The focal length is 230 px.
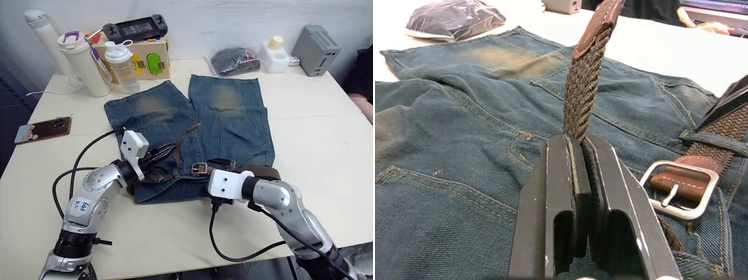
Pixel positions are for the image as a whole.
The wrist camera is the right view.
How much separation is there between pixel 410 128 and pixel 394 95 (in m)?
0.074

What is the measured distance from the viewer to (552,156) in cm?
7.3

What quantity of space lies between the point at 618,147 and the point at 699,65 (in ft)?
1.091

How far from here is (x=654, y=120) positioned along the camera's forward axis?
0.265 metres

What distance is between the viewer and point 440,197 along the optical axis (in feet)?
0.554

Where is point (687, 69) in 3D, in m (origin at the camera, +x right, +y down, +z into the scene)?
(0.233, -0.128, 0.417)

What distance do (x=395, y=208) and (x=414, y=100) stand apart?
5.36 inches

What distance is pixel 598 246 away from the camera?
0.207 feet

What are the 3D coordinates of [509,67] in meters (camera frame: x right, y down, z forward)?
(-0.080, -0.109, 0.352)

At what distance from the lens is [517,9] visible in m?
0.603

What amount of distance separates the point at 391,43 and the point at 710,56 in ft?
2.097

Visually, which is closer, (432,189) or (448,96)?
(432,189)

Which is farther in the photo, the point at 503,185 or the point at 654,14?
the point at 654,14

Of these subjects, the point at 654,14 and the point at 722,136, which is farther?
the point at 654,14

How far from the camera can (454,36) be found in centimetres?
45.4

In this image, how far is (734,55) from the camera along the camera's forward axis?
48.7 cm

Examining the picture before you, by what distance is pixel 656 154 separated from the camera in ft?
0.699
